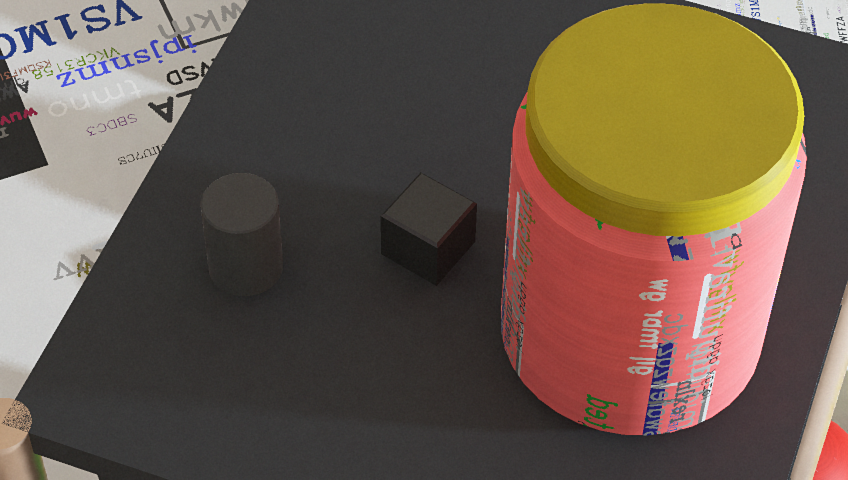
the cube near (428, 228) distance from lens:
67.7 centimetres
the jar near (649, 216) camera distance:
56.6 centimetres
the point at (435, 130) camera distance:
73.3 centimetres
the point at (497, 67) camera range:
75.2 centimetres
the point at (837, 430) camera distance:
110.2 centimetres
farther of the point at (223, 270) and the point at (767, 229):
the point at (223, 270)
